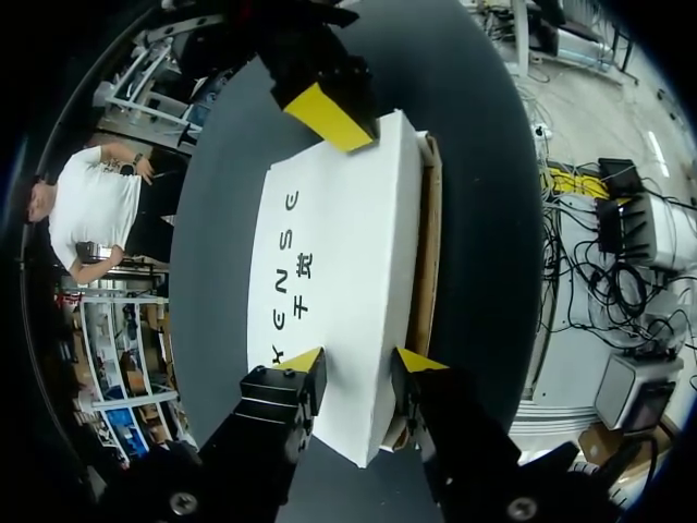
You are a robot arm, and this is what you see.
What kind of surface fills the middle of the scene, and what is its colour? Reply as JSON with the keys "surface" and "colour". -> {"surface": "table", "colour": "dark grey"}
Quick one: depth of the dark table near (219, 274)? A rough figure will do. Spell it out. -> thirty centimetres
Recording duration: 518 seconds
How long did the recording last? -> 518 seconds
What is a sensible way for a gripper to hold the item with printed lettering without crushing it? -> Grip its edge gently
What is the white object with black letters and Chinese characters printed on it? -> A cardboard box
How far away does point (459, 253) sit from the point where this was shot? A rough figure will do. Spell it out. -> fifteen centimetres
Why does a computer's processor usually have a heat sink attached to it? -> It draws heat away from the processor so that it doesn't overheat.
